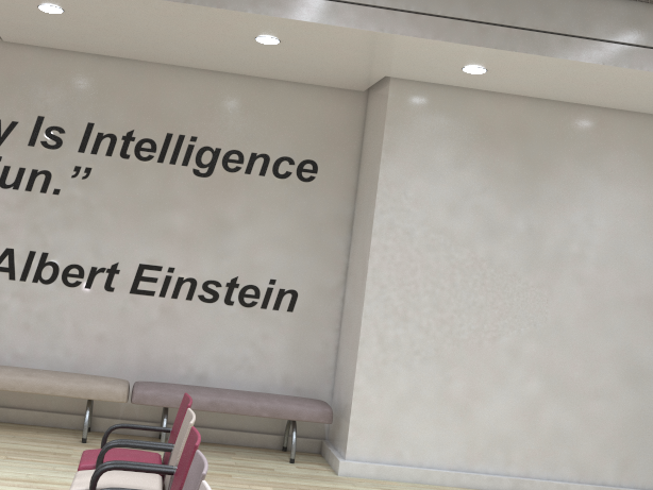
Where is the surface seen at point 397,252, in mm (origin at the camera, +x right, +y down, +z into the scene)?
(617, 65, 8368)

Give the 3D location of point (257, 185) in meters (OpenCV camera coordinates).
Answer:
(-0.66, -0.57, 9.00)

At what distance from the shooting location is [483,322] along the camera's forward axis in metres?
8.52

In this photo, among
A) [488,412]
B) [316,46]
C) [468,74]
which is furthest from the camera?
[488,412]

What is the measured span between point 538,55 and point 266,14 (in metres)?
2.01

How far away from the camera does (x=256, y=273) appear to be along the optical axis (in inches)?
354

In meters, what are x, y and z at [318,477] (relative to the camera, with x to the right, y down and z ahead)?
(-0.07, 1.98, 8.05)

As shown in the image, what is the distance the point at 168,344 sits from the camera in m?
8.85

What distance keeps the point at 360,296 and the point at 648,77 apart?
2978 mm

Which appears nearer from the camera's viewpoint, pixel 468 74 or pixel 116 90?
pixel 468 74

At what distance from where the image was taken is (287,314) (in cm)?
905

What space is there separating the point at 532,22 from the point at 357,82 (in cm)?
211

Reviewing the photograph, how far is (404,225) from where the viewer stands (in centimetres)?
838

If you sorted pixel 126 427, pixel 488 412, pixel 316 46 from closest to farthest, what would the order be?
pixel 126 427, pixel 316 46, pixel 488 412

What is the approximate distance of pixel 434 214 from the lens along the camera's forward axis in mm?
8427

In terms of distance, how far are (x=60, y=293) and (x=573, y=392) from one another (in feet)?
15.7

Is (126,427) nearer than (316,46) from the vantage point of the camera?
Yes

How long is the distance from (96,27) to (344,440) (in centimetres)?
415

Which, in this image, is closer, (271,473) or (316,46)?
(316,46)

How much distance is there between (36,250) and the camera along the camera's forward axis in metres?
8.62

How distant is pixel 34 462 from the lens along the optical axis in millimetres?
7215

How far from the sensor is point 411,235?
27.5ft

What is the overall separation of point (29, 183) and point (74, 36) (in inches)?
59.1
